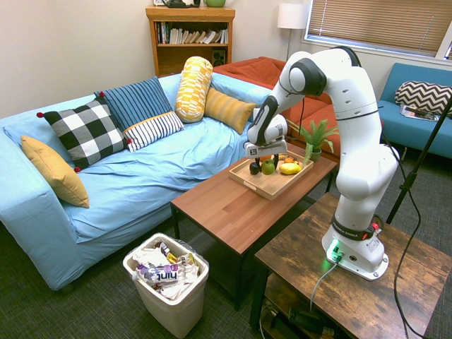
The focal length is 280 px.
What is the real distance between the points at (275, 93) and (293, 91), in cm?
7.0
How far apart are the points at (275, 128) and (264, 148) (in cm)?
19.6
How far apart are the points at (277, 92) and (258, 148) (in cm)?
37.4
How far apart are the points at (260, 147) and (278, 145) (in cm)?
8.4
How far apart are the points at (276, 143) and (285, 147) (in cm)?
5.2
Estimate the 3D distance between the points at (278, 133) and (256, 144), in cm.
10.5
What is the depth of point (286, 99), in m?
0.987
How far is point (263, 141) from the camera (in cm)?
113.5
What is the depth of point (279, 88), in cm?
99.4
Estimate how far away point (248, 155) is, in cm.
134.3
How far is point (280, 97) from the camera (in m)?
0.995
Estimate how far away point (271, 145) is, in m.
1.326
